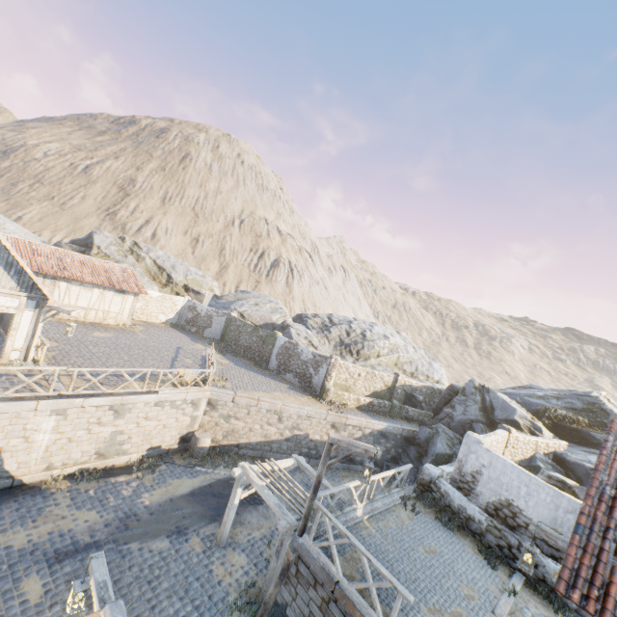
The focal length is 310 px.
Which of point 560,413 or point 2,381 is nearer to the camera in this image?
point 2,381

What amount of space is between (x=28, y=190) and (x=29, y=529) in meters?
62.1

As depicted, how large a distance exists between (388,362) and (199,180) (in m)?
62.7

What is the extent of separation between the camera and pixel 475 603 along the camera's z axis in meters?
8.30

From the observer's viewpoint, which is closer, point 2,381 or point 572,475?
point 2,381

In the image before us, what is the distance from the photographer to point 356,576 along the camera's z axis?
7922 millimetres

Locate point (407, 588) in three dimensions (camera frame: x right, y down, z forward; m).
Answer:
(2.59, 7.33, 8.08)

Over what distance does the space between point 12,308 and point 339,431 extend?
1788 cm

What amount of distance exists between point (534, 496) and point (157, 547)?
13.1m

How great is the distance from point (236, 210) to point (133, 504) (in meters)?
69.1

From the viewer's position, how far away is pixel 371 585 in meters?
6.96

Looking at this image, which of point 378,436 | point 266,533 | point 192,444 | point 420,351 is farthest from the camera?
point 420,351

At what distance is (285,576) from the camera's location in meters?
8.67

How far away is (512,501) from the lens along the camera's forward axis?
1112 centimetres

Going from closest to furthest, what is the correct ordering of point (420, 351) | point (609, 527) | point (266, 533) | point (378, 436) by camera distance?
point (609, 527) → point (266, 533) → point (378, 436) → point (420, 351)

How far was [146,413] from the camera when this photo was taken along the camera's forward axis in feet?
47.7

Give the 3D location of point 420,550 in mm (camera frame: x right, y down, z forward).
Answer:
(3530, 7620, 9695)

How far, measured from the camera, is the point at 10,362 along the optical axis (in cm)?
1284

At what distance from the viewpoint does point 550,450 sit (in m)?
18.8

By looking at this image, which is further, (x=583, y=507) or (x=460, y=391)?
(x=460, y=391)

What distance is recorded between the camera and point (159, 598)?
908 cm

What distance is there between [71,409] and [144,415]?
3098 millimetres

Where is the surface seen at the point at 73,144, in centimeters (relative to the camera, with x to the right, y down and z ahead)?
(-5103, -3573, 6706)
